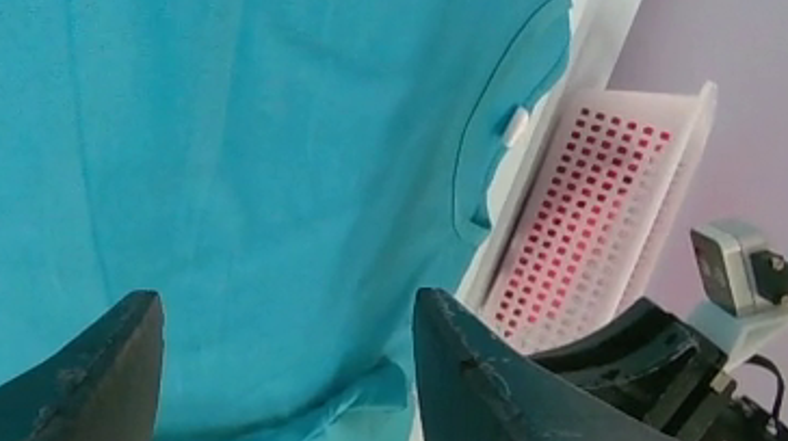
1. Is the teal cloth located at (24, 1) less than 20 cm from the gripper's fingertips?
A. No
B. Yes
B
